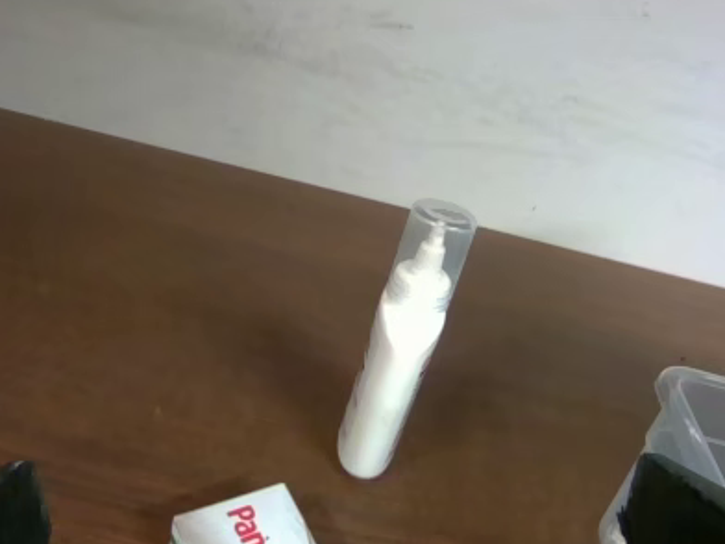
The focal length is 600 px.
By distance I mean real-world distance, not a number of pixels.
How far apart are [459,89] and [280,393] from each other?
0.36 metres

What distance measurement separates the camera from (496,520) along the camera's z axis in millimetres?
308

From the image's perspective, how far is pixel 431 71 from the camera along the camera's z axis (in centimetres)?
57.2

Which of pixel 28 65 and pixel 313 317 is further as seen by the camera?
pixel 28 65

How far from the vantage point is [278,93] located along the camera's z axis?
595mm

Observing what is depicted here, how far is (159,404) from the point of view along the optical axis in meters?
0.32

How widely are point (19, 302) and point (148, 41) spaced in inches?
12.89

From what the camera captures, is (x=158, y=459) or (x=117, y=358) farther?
(x=117, y=358)

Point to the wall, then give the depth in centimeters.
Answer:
(491, 71), 56.6 centimeters

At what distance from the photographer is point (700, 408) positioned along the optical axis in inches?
11.06

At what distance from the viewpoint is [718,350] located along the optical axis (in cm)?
52.5

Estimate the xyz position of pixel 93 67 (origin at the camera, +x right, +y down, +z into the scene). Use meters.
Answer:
(-0.273, -0.207, 0.599)

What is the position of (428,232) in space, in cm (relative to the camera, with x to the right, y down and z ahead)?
(2.8, -1.7, 26.0)

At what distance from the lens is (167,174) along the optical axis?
0.57m

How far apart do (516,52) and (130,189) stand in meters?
0.37

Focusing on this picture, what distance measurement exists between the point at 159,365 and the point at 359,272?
196mm

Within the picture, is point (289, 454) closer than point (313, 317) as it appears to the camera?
Yes

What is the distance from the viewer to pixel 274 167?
63.2 centimetres
